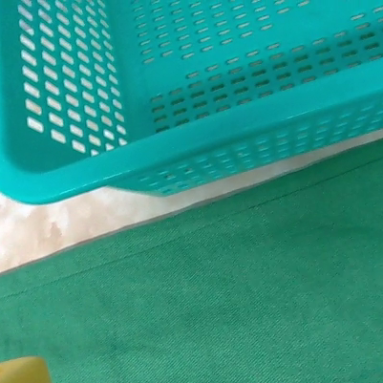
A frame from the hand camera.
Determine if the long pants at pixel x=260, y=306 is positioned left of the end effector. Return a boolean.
False

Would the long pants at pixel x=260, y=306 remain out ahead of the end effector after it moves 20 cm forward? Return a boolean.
False

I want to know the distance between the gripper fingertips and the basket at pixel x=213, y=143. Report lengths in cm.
Around 8.4 cm to the basket at pixel x=213, y=143.

